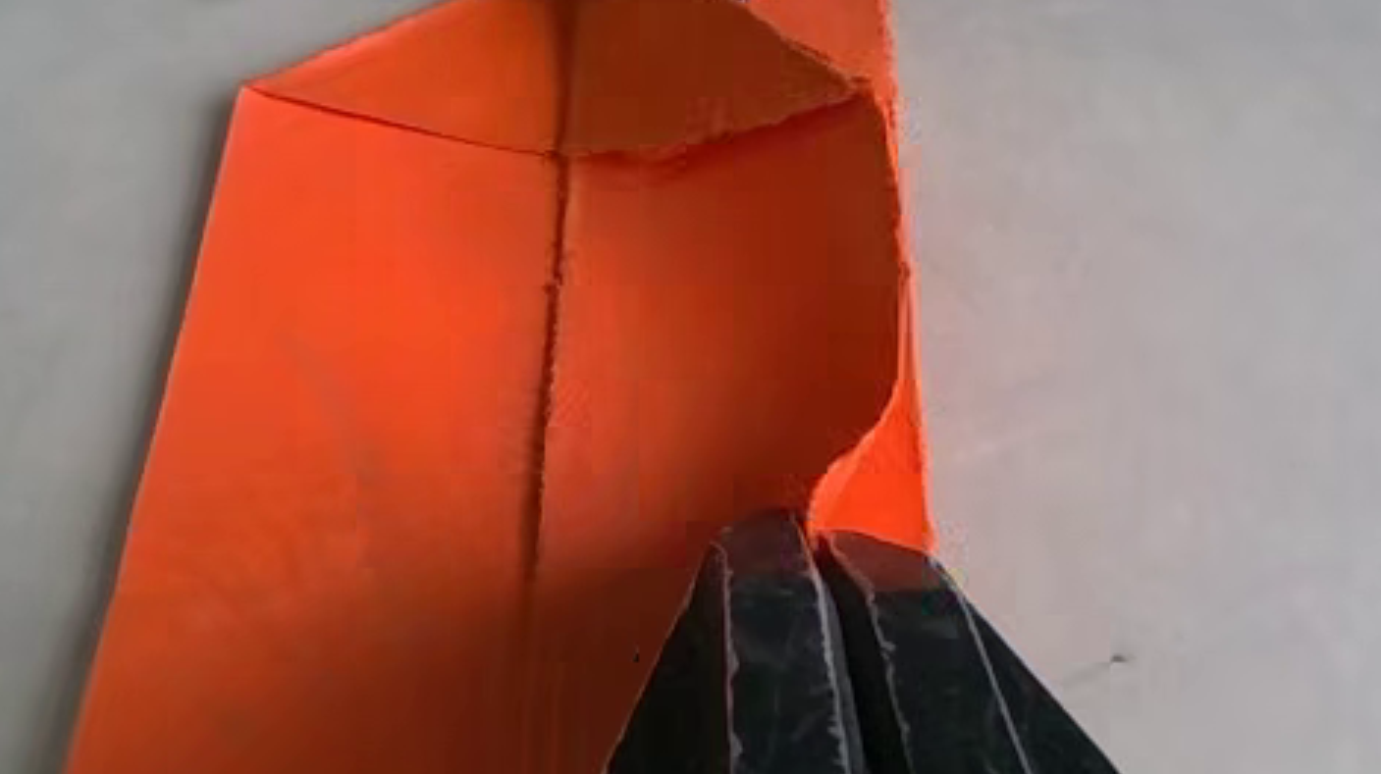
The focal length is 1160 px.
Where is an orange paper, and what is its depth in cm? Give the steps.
Pixel: (552, 286)
Endpoints: (169, 390), (912, 329)
Size in pixels = √((912 − 169)² + (390 − 329)²) = 745 px
Actual size ≈ 7.2 cm
Depth = focal length × actual size / size in pixels = 1160 × 7.2 / 745 = 11.2 cm
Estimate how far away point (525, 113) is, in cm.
12.9
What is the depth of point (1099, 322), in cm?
12.7
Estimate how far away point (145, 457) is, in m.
0.104
